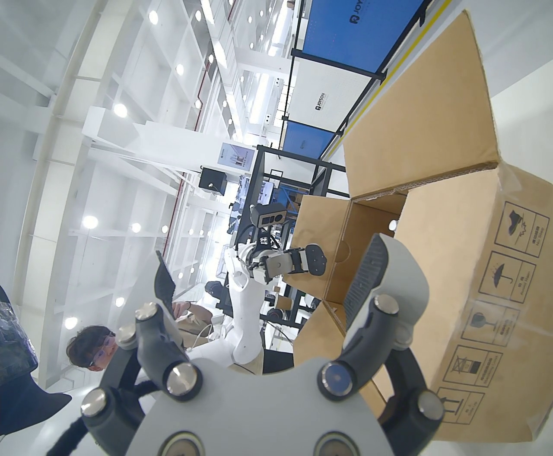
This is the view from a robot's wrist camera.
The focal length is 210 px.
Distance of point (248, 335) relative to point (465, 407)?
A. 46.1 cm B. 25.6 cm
A.
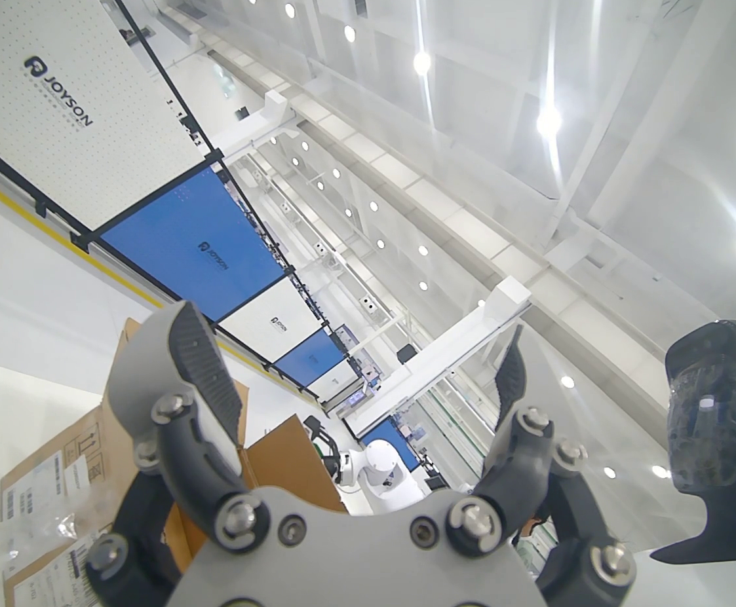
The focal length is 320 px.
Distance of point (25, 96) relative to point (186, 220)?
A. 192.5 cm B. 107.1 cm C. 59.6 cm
B.
